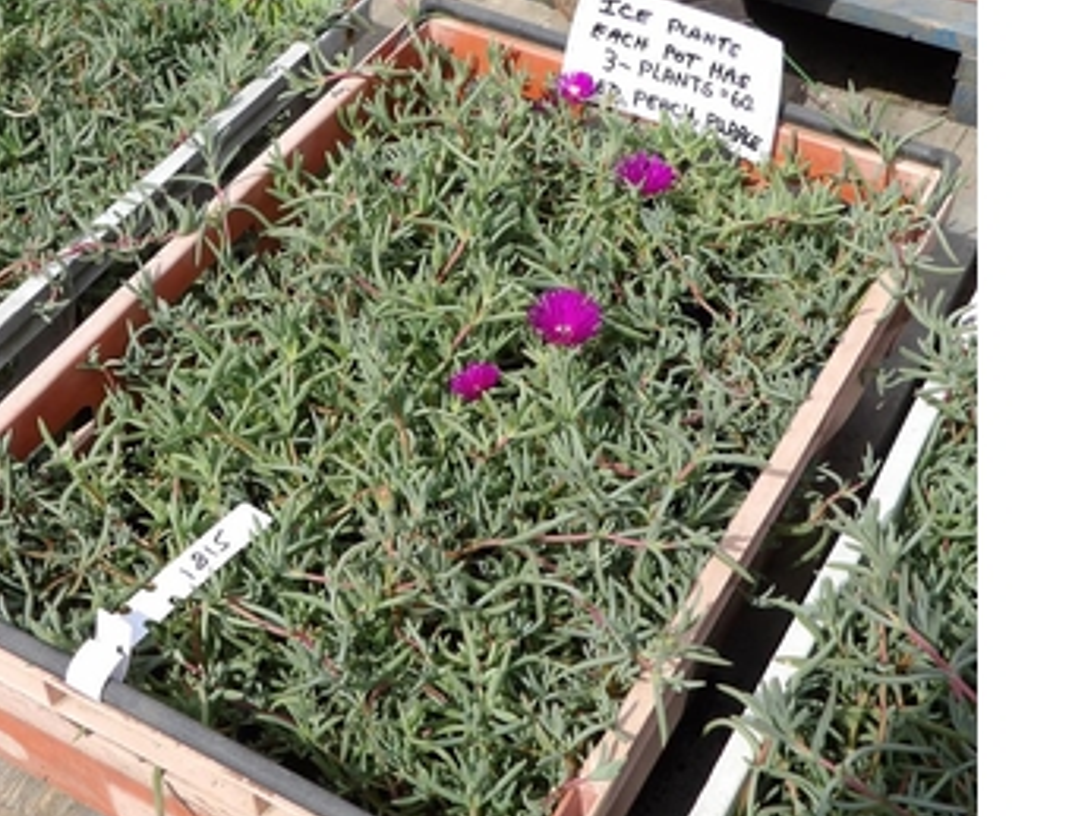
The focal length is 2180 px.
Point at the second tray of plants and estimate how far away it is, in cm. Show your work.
Location: (417, 489)
Edge pixels: (77, 792), (843, 140)
Apparent span = √((843 − 77)² + (792 − 140)²) = 1006 px
Real span ≈ 53.0 cm
Distance = focal length × real span / apparent span = 2180 × 53.0 / 1006 = 114.9 cm
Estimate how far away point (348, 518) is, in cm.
114.8
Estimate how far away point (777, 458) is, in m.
1.13
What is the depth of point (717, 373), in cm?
121.2
